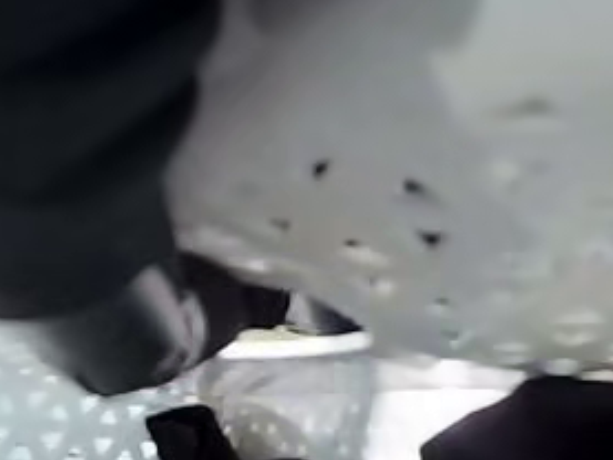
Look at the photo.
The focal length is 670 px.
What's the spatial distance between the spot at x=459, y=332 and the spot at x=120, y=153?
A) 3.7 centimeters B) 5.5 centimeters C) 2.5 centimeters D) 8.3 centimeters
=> D
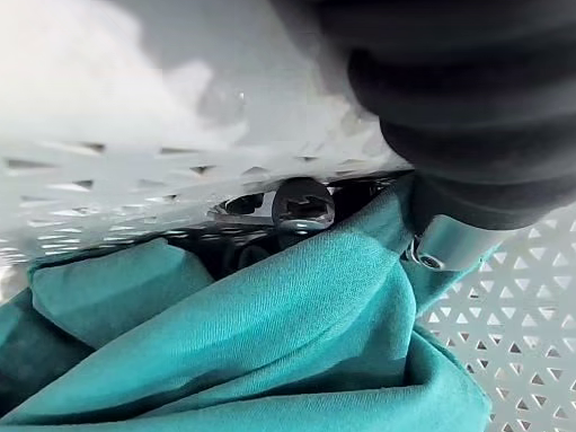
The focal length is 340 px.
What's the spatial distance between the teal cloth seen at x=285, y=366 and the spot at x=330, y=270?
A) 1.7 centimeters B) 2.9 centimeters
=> B
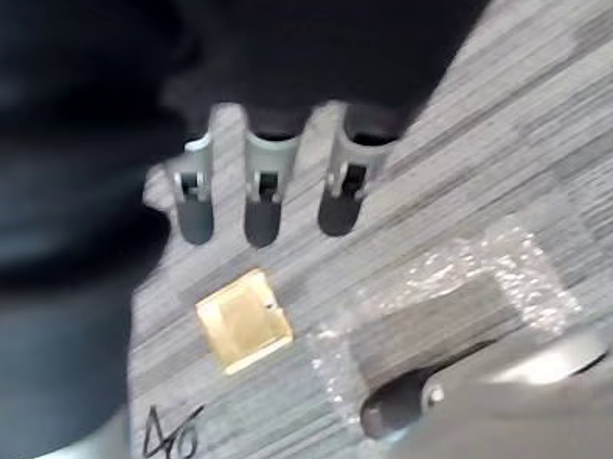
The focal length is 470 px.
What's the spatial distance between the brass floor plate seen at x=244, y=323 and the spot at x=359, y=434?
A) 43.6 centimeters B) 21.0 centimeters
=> B
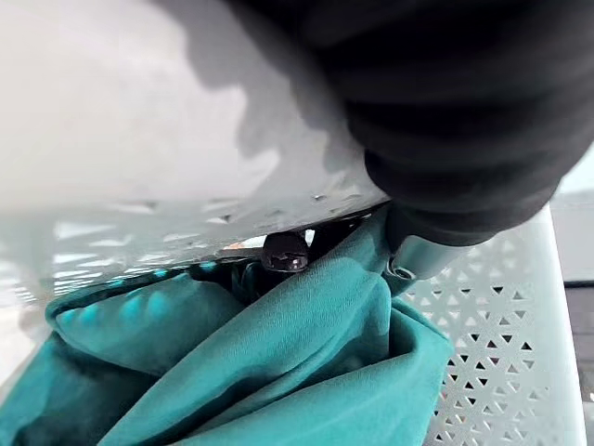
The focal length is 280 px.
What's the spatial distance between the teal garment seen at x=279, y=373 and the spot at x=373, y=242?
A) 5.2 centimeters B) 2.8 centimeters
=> A
